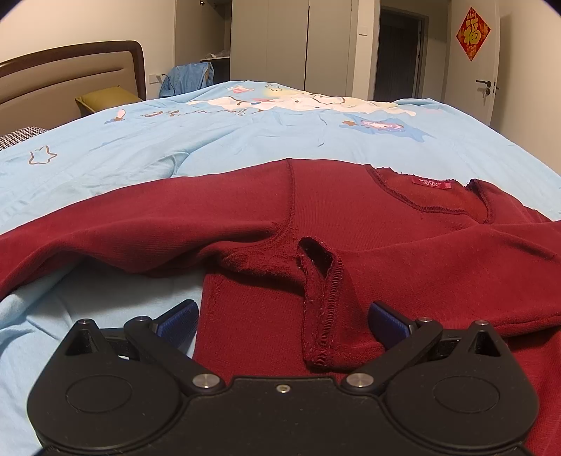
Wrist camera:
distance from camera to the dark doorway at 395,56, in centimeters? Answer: 298.7
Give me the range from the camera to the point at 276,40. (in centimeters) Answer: 209.5
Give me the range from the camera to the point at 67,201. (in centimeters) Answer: 23.4
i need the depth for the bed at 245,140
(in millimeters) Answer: 439
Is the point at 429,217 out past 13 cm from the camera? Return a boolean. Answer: true
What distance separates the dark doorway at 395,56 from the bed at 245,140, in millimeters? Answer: 4077
